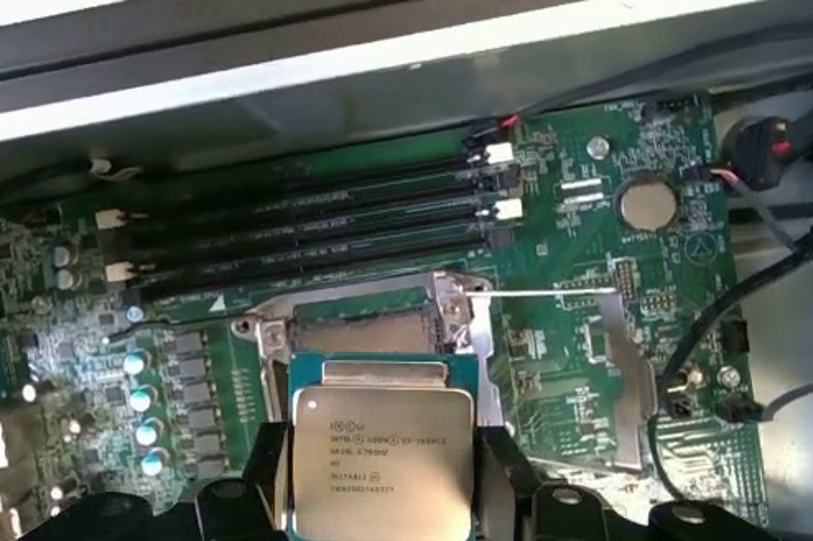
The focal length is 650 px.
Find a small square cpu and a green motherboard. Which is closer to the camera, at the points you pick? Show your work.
Small square cpu: at (384, 423), depth ≈ 14.2 cm
Green motherboard: at (120, 291), depth ≈ 25.5 cm
Comparison: 14.2 < 25.5
Closer: small square cpu
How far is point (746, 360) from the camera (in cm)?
24.8
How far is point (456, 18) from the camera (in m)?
0.101
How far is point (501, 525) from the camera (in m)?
0.121
